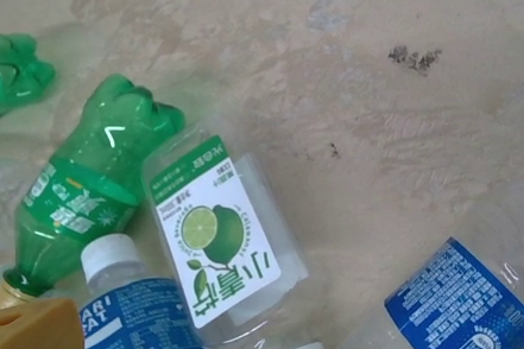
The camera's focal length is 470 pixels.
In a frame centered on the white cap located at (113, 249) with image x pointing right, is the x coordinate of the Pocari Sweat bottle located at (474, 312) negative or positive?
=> Positive.
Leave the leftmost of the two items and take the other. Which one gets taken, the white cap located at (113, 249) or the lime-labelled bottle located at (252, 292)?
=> The lime-labelled bottle.
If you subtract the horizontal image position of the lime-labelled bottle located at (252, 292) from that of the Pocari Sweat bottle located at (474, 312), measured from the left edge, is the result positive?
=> Yes.
